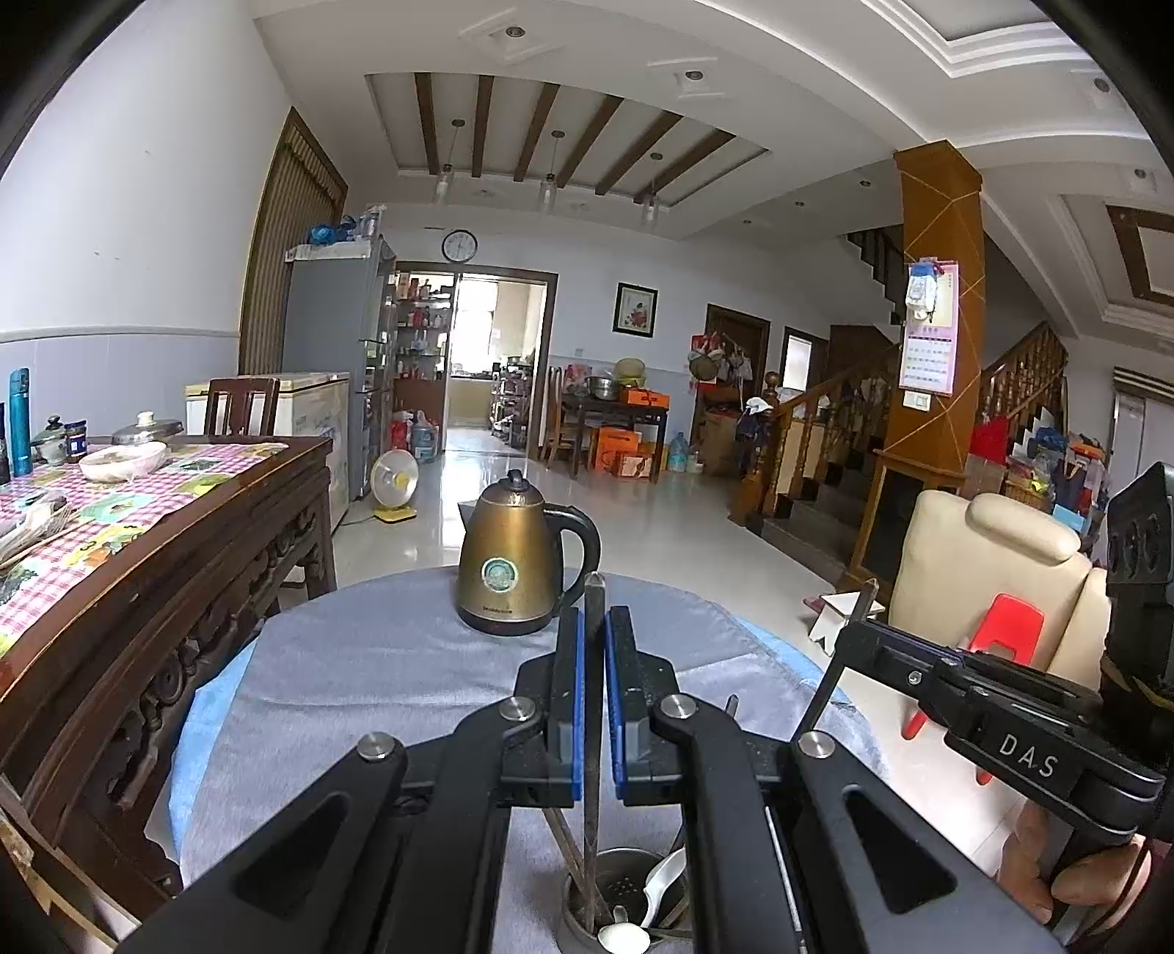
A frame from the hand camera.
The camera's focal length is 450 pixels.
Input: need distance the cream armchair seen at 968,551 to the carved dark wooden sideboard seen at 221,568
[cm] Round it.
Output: As the crow flies, the cream armchair seen at 968,551 to the carved dark wooden sideboard seen at 221,568 is 220 centimetres.
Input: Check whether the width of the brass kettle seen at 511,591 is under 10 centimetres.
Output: no
